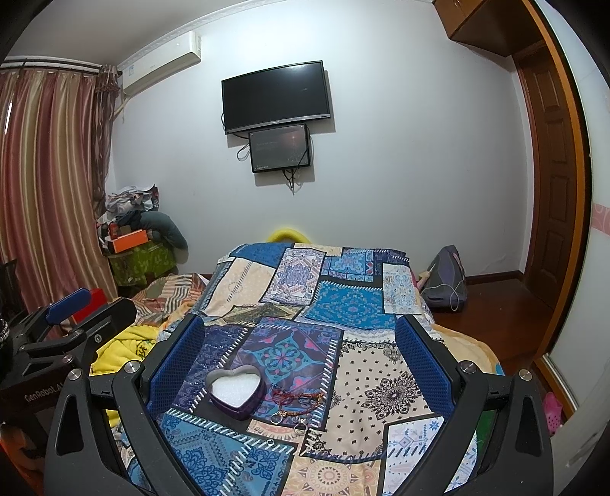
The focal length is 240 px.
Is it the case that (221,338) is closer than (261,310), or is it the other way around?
(221,338)

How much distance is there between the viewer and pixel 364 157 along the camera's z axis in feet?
4.710

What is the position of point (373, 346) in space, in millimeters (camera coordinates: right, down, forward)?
(150, 187, 424)

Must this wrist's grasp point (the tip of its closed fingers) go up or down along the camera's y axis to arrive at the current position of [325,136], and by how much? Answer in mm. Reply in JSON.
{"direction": "up", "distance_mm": 807}

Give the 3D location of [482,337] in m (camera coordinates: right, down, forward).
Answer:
(1.139, 0.519, 1.039)

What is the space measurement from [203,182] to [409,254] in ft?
5.411

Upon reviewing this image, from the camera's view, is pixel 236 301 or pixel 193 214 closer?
pixel 236 301

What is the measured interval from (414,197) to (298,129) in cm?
91.1

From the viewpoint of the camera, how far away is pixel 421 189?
1.434m

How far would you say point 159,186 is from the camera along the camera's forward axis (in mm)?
1722

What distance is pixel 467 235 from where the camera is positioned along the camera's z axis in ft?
4.808

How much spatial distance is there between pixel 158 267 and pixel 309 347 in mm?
1632

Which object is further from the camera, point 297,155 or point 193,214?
point 193,214

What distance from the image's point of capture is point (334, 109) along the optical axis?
135.9 cm

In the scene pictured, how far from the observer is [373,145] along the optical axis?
4.588 ft

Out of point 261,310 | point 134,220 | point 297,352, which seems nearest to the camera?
point 297,352

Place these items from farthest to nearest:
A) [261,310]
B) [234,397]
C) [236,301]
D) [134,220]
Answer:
[134,220]
[236,301]
[261,310]
[234,397]

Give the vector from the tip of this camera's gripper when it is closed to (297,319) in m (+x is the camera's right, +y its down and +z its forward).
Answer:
(0.001, 0.131, 0.446)

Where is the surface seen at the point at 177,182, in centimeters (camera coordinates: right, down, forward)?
(-98.3, -56.8, 169.4)

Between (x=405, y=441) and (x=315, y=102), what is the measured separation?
64.40 inches

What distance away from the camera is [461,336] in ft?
1.407

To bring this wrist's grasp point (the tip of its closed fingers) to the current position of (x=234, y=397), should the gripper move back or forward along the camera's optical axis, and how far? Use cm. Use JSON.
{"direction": "forward", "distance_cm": 18.4}

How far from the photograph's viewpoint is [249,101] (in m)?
1.352

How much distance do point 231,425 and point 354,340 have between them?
0.971 ft

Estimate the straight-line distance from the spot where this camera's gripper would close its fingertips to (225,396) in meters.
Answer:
0.295

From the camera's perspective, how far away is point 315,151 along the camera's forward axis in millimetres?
1477

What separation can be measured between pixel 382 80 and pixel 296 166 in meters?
0.898
